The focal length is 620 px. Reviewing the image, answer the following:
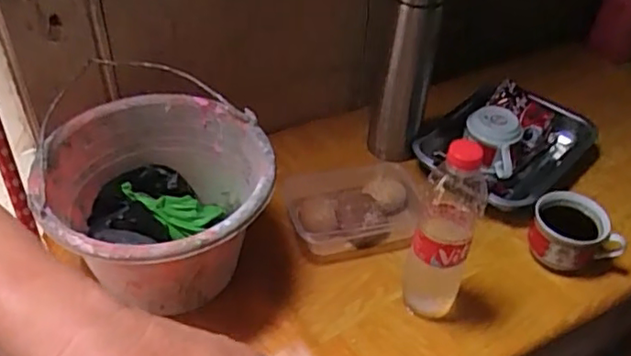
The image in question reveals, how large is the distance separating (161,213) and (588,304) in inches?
20.46

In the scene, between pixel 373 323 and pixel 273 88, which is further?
pixel 273 88

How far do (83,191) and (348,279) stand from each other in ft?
1.08

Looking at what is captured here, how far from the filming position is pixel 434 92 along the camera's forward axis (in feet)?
3.74

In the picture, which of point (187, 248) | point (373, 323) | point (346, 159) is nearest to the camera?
point (187, 248)

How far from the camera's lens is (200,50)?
0.92 metres

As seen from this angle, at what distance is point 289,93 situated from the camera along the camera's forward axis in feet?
3.47

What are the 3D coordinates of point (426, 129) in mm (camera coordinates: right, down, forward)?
(168, -73, 930)

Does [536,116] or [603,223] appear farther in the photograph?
[536,116]

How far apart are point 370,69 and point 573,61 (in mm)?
474

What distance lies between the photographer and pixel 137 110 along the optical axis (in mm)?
757

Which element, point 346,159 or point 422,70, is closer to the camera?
point 422,70

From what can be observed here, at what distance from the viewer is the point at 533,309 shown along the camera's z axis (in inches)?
28.42

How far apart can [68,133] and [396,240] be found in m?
0.42

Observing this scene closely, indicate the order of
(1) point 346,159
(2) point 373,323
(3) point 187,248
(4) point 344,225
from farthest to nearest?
(1) point 346,159 > (4) point 344,225 > (2) point 373,323 > (3) point 187,248

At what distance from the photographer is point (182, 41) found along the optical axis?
0.88 meters

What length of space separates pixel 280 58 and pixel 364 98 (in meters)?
0.17

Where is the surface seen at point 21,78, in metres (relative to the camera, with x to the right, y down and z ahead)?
(-0.356, -0.120, 0.747)

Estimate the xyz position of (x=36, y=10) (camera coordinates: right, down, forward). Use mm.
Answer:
(-318, -191, 703)

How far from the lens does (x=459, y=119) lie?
950mm

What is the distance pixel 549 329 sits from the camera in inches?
27.67

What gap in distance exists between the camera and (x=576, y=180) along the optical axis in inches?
35.42

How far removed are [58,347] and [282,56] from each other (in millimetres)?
775
